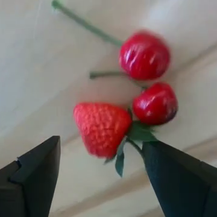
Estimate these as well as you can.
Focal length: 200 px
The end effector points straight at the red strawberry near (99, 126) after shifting 0.002 m to the left and 0.013 m up.
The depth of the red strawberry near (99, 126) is 0.102 m.
